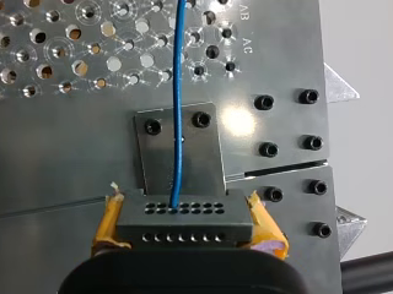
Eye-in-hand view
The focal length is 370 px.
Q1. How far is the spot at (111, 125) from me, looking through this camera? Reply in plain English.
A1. Measured from the camera, the spot at (111, 125) is 22.1 cm away.

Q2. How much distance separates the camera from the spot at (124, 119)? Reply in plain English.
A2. Looking through the camera, the spot at (124, 119) is about 22.2 cm away.

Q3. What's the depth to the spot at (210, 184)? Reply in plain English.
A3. From where the picture was taken, the spot at (210, 184) is about 23.1 cm away.

